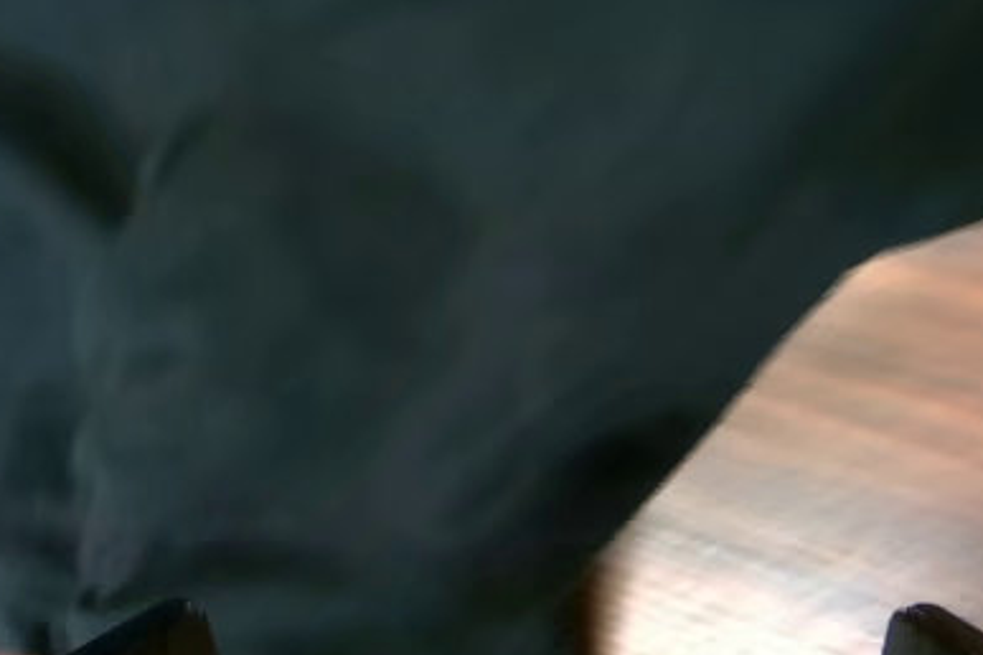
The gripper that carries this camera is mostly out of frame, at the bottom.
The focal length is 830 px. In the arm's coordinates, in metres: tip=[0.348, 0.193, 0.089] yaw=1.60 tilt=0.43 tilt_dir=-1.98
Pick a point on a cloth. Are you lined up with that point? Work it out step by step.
Cloth: pixel (336, 199)
Spot straight below the gripper: (718, 404)
Error right in the picture: about -0.098 m
Error up in the picture: about 0.041 m
Picture right, in the arm's axes = (cos(yaw), sin(yaw)) = (cos(1.60), sin(1.60)) = (-0.029, 1.000)
Picture up, in the arm's axes = (-sin(yaw), cos(yaw)) = (-1.000, -0.029)
Move = error right * picture right + error up * picture up = -0.098 * (-0.029, 1.000) + 0.041 * (-1.000, -0.029) = (-0.038, -0.099) m
Goal = tip + move = (0.348, 0.193) + (-0.038, -0.099) = (0.310, 0.094) m
Distance to move = sqrt((-0.038)^2 + (-0.099)^2) = 0.106 m
Lined up (within 0.02 m)? 0.106 >= 0.02, so no
